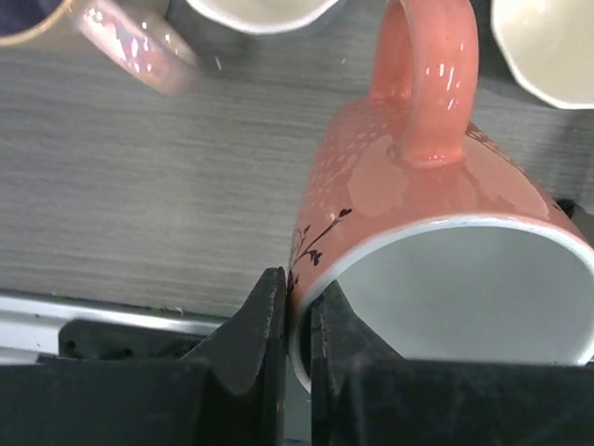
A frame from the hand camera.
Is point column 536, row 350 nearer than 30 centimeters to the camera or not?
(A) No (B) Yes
B

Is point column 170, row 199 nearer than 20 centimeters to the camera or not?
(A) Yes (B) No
B

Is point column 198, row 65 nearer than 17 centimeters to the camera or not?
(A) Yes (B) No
B

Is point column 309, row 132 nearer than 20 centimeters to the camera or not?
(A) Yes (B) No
B

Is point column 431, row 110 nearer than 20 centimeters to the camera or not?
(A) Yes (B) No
A

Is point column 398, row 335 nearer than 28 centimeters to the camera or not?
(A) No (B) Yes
B

